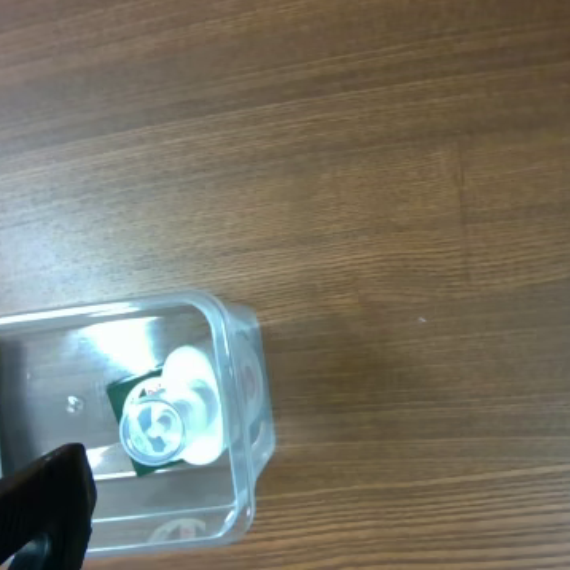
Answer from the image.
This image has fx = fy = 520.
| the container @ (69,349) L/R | left |
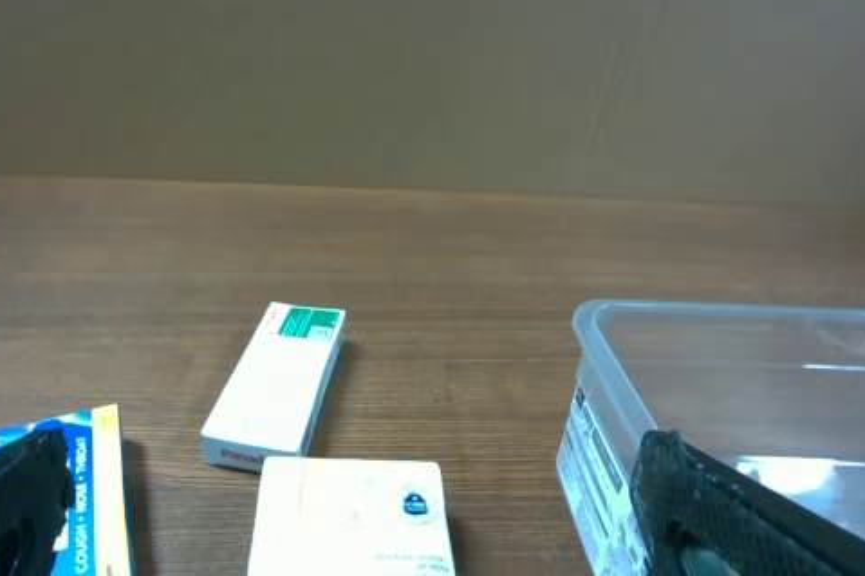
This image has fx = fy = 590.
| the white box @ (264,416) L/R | left |
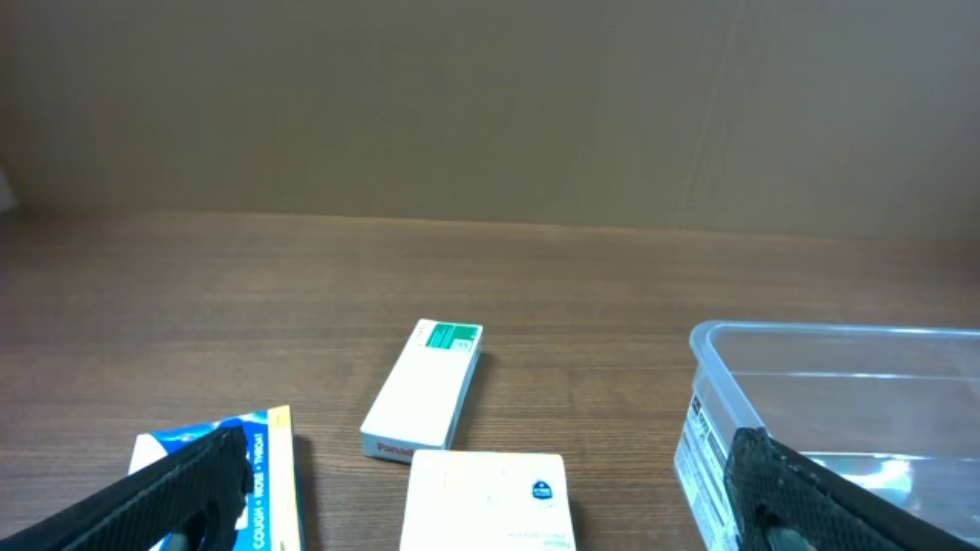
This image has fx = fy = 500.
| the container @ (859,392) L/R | right |
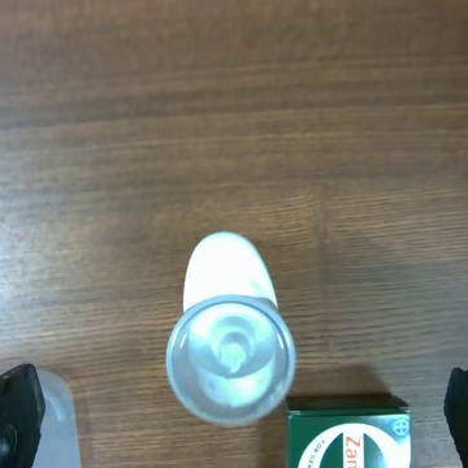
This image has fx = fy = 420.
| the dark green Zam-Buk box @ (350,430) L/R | right |
